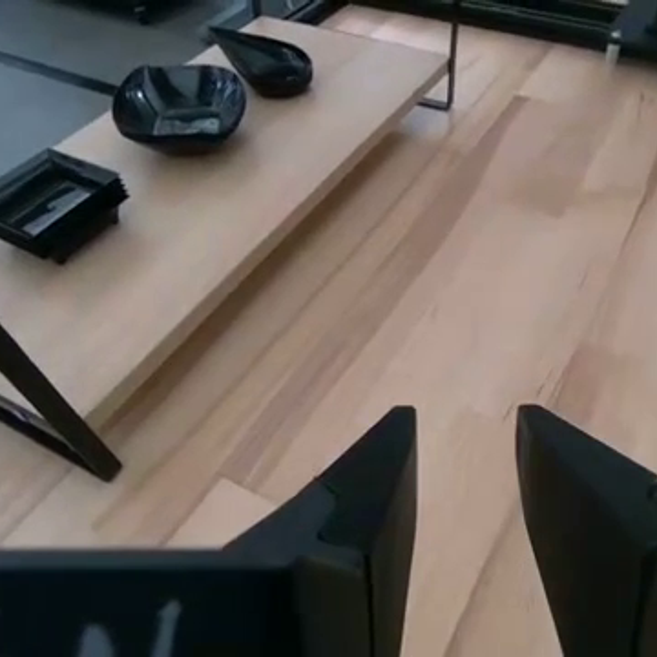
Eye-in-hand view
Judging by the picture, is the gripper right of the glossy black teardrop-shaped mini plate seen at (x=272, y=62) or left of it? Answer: Right
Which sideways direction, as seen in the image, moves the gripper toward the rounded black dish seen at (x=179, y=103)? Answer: Left
